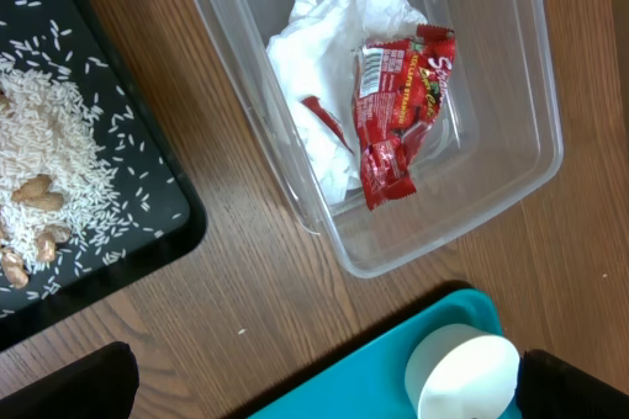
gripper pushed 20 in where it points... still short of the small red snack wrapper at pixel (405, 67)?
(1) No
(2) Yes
(1) No
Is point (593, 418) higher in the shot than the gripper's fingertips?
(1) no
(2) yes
(1) no
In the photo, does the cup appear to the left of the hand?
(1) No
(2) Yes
(1) No
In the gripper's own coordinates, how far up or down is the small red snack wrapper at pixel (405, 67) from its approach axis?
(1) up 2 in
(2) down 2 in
(1) up 2 in
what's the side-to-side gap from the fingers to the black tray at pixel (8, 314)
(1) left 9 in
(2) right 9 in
(1) left 9 in
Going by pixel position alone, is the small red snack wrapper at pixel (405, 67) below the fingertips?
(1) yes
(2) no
(2) no
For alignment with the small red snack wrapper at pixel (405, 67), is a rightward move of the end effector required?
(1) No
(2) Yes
(2) Yes
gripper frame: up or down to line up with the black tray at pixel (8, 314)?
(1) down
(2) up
(1) down
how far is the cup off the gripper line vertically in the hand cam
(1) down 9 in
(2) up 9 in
(1) down 9 in
